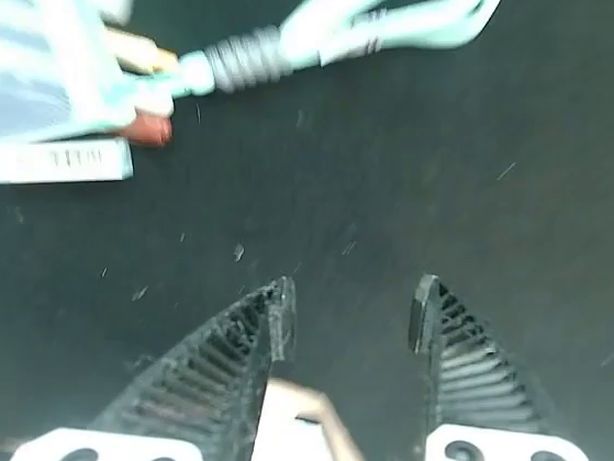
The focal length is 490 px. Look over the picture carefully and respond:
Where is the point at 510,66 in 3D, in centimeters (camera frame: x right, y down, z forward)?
(10.0, -8.1, 24.0)

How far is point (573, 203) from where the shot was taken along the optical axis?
0.826 feet

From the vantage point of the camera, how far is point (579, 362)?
0.883ft

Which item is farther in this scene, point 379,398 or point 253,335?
point 379,398

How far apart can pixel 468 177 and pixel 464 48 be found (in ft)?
0.207

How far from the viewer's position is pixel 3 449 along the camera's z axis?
11.13 inches

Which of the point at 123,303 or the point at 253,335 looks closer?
the point at 253,335

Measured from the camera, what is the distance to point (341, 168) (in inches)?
9.83

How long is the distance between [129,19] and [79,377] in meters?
0.186

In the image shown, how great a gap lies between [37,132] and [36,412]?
0.498 ft

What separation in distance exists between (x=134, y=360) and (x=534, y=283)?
0.713 feet

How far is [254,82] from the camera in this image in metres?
0.242

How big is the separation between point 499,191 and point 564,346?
0.311 ft

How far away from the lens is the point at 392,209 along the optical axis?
25.3cm

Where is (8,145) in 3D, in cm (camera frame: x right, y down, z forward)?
(-14.1, -4.0, 24.0)

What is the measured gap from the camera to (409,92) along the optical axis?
0.243 meters

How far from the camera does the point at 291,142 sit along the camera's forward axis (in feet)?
0.811

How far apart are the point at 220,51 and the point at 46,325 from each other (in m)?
0.168

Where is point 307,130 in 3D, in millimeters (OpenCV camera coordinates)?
(0, -50, 246)

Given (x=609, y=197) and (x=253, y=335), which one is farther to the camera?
(x=609, y=197)

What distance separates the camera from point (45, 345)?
0.269 meters
